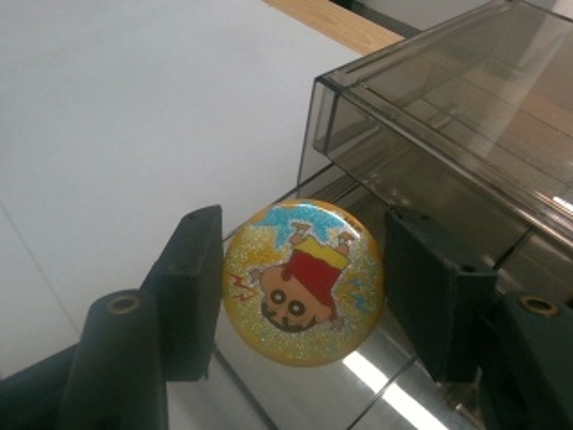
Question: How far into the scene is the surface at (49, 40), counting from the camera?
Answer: 32.5 centimetres

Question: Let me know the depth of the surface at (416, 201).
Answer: 13.3 centimetres

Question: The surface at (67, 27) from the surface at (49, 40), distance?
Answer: 2.4 centimetres

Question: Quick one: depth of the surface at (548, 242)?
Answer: 10.4 centimetres

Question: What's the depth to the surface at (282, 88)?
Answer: 30.7 centimetres

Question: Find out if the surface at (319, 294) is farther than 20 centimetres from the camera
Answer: no

